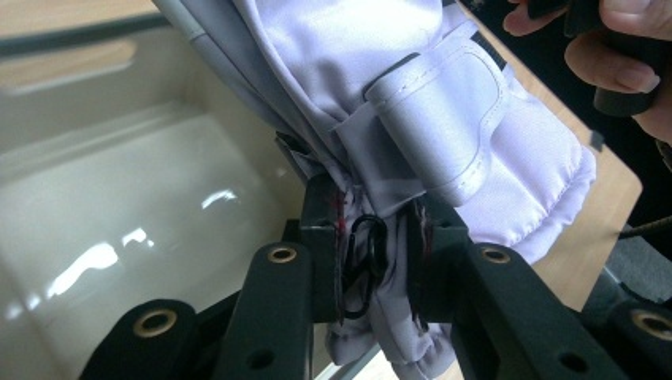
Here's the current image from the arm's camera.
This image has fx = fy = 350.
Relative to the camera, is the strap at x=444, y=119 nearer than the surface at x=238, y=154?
Yes
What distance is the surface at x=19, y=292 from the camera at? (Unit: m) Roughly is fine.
About 0.21 m
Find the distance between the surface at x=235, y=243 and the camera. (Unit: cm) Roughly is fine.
About 28 cm
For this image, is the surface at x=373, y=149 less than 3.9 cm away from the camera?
No
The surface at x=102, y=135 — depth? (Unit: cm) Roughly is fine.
About 28 cm
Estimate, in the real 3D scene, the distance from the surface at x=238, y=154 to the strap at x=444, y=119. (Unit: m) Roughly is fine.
About 0.26 m
